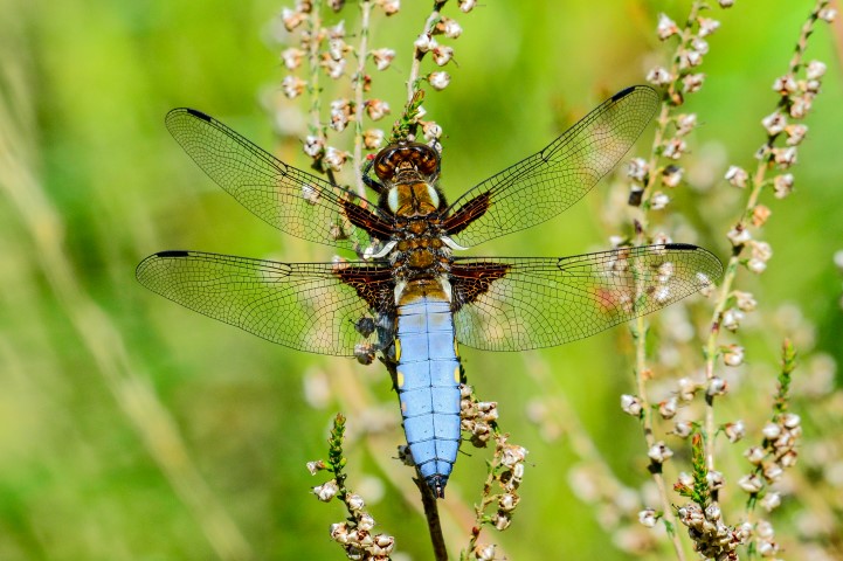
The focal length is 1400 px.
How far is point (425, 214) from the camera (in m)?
0.174
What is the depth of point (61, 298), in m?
0.198
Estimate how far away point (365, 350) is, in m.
0.164
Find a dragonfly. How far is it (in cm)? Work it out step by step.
Position in the image: (422, 263)
Opposite edges: (137, 268), (717, 258)
Span in the image = sqrt((717 - 137)^2 + (268 - 258)^2) = 580 px
Actual span: about 7.1 cm
Depth = focal length * actual span / span in the image = 1400 * 7.1 / 580 = 17.1 cm
